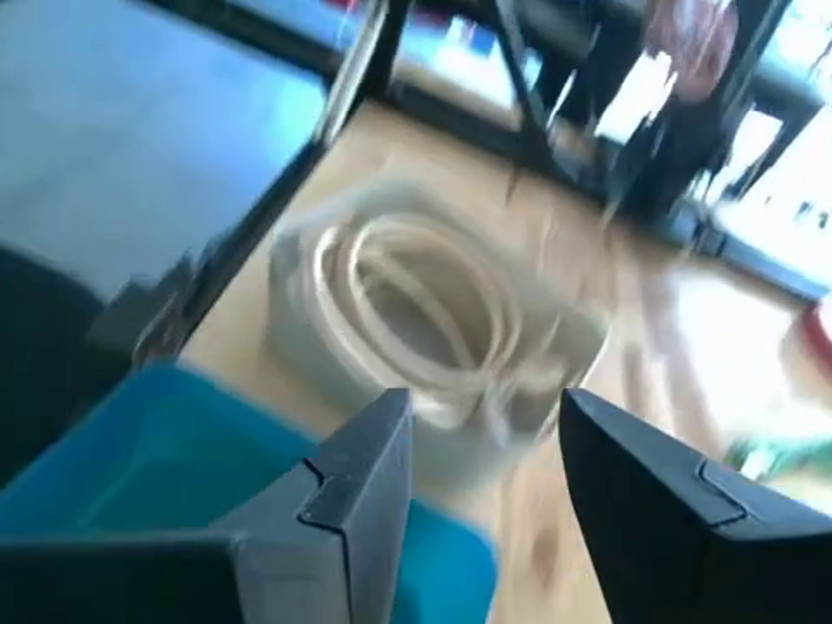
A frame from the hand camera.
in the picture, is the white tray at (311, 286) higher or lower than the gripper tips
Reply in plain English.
The white tray at (311, 286) is higher in the picture.
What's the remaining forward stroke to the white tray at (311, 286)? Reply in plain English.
The approach depth from the fingertips to the white tray at (311, 286) is about 20.0 cm.
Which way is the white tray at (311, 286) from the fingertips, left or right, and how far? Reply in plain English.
To line the gripper up with the white tray at (311, 286), it needs to move 8.3 cm left.
